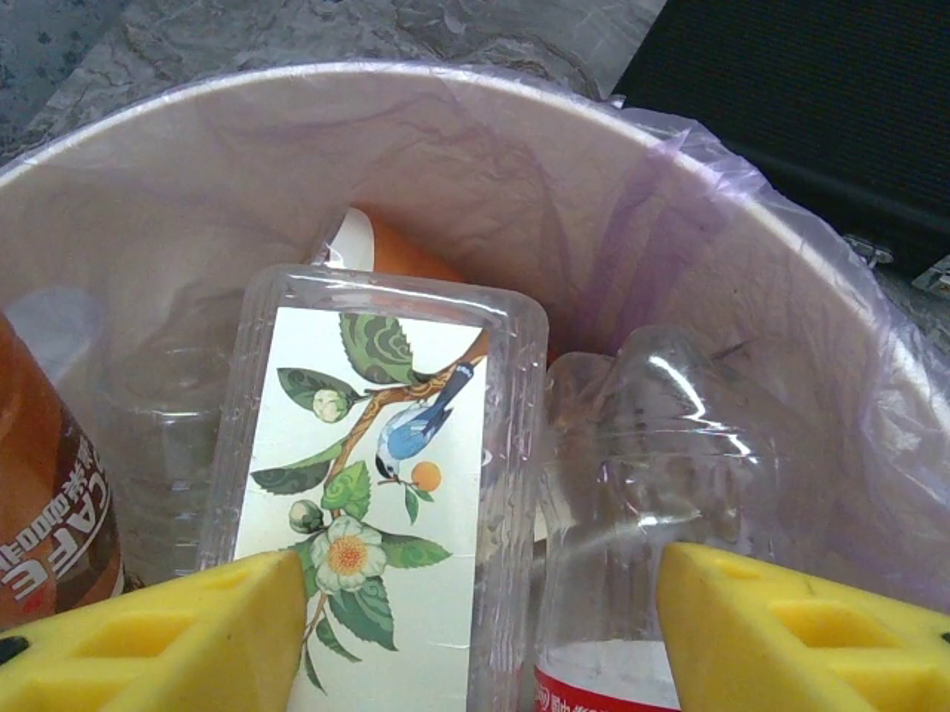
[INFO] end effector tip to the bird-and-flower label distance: 0.024 metres
